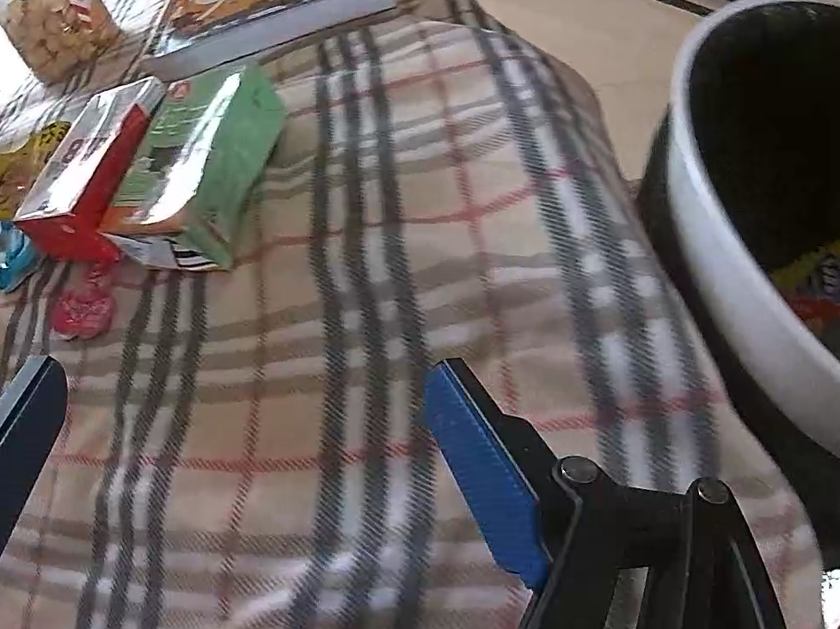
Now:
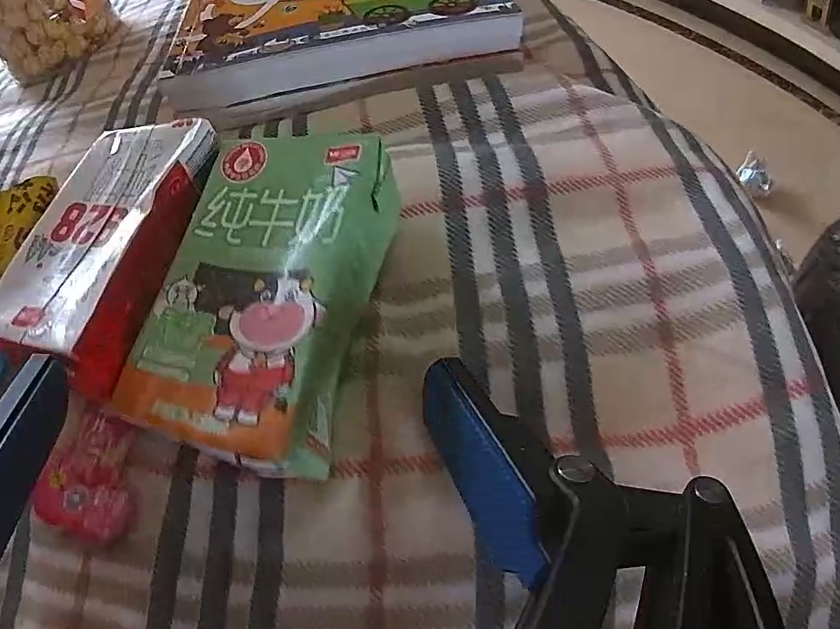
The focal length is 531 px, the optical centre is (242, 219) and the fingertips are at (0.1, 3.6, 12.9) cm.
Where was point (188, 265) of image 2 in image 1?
[146, 150]
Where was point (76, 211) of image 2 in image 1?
[77, 144]
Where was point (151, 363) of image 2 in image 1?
[122, 201]
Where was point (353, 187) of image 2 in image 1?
[239, 91]
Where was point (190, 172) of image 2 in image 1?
[145, 108]
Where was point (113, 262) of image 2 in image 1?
[100, 156]
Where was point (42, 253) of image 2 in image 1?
[56, 171]
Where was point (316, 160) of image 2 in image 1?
[221, 82]
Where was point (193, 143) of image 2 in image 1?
[146, 92]
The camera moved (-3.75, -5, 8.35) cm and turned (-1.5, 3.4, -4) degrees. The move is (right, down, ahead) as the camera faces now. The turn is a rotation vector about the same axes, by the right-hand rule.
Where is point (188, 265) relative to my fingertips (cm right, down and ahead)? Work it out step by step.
Match in image 1: (146, 150)
Lens distortion: small
Without the rotation = (146, 150) rotated by (1.5, -3.4, 4) degrees = (118, 127)
Shift in y = 127 - 265 = -138 px
Pixels from centre = 127 - 219 = -92 px
Depth = (focal length * move down - pixels from centre * move ahead) / shift = (531 * (-5) - (-92) * 8.35) / (-138) = (-2655 - (-768.2)) / (-138) = -1886.8 / (-138) = 13.7 cm
Right of the camera = (x - centre x) * depth / focal length = (188 - 242) * 13.7 / 531 = -1.4 cm
Down from the camera = (y - centre y) * depth / focal length = (265 - 219) * 13.7 / 531 = 1.2 cm
From the fingertips = (right, down, depth) - fingertips = (-1.4, 1.2, 13.7) - (0.1, 3.6, 12.9) = (-1.5, -2.4, 0.8) cm
Is that point where the fingertips would close? no
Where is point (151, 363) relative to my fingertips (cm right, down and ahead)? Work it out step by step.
Match in image 1: (122, 201)
Lens distortion: small
Without the rotation = (122, 201) rotated by (1.5, -3.4, 4) degrees = (90, 177)
Shift in y = 177 - 363 = -186 px
Pixels from centre = 177 - 219 = -42 px
Depth = (focal length * move down - pixels from centre * move ahead) / shift = (531 * (-5) - (-42) * 8.35) / (-186) = (-2655 - (-350.7)) / (-186) = -2304.3 / (-186) = 12.4 cm
Right of the camera ≈ -2.2 cm
Down from the camera ≈ 3.5 cm
From the fingertips = (right, down, depth) - fingertips = (-2.2, 3.5, 12.4) - (0.1, 3.6, 12.9) = (-2.3, -0.1, -0.5) cm
Is that point where the fingertips would close? maybe
